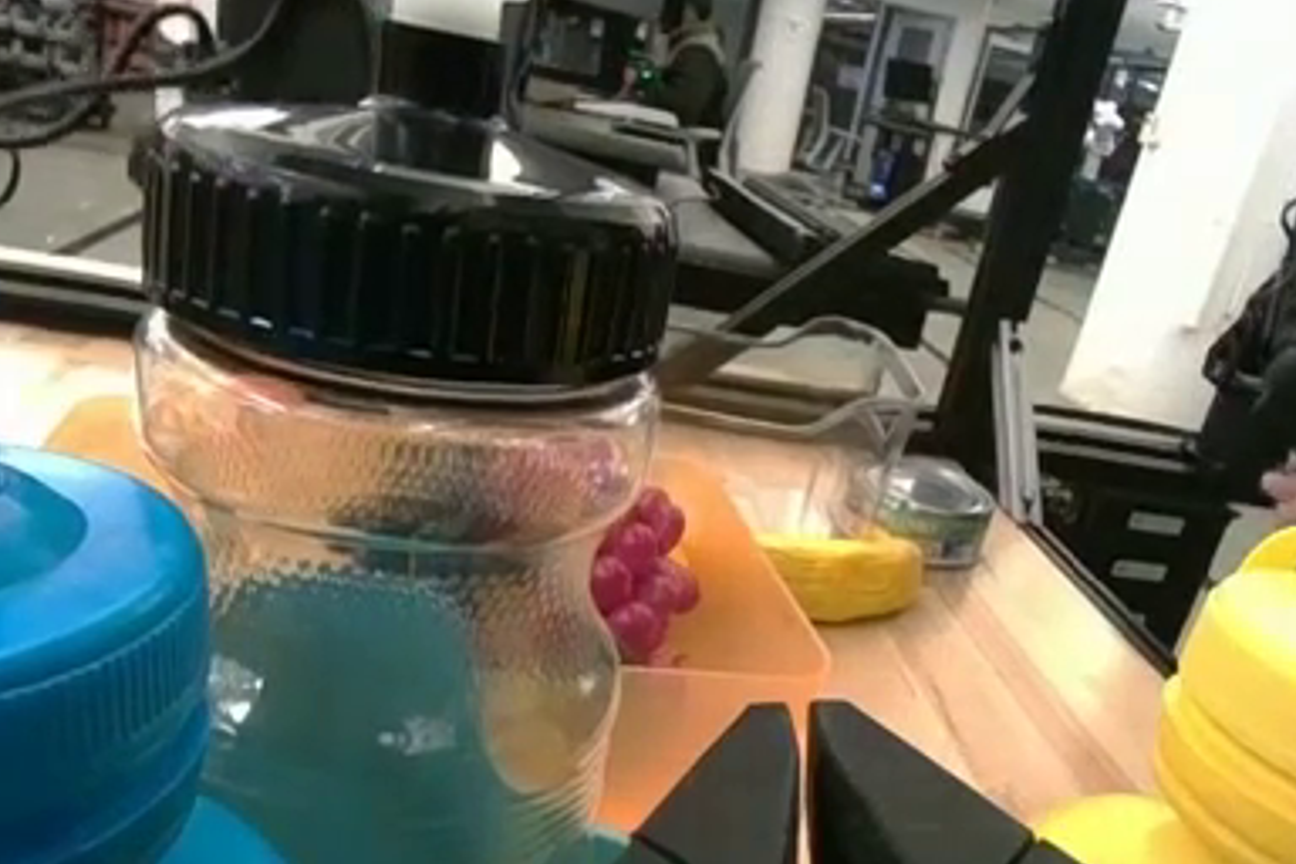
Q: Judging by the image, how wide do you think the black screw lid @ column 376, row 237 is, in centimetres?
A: 3.2 cm wide.
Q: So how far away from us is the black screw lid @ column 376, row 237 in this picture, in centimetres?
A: Looks like 11.8 cm.
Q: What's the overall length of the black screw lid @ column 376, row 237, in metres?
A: It measures roughly 0.063 m.
